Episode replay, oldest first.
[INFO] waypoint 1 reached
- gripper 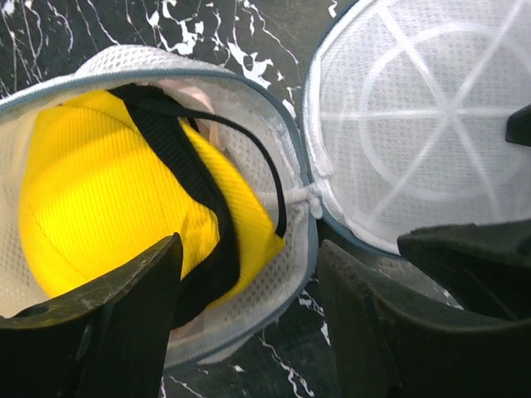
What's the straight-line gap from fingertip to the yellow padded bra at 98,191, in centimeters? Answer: 7.1 centimetres
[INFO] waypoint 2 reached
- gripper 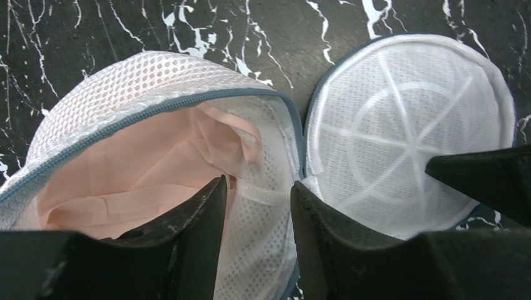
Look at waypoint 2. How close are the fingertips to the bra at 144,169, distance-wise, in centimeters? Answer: 7.7 centimetres
